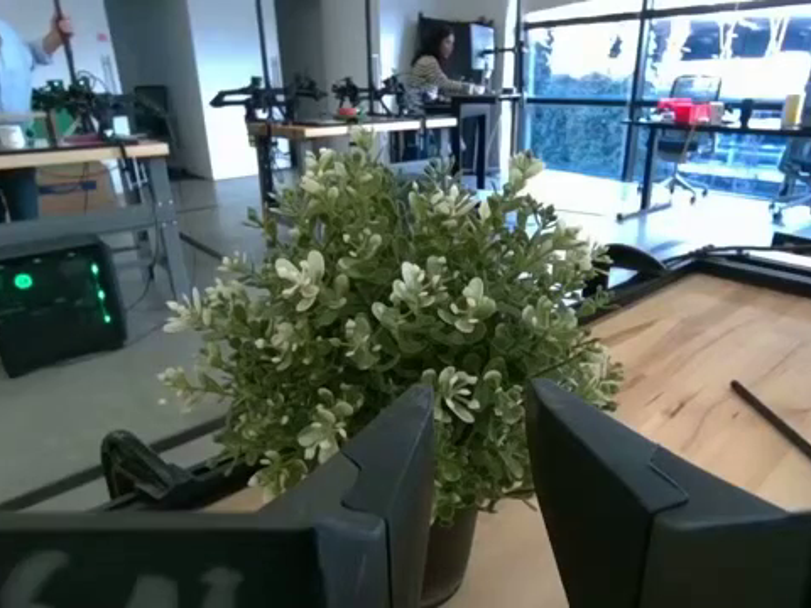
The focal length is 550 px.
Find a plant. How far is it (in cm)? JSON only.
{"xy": [418, 284], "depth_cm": 18.1}
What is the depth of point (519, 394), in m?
0.19
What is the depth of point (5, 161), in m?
2.00
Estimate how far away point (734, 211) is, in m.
3.65
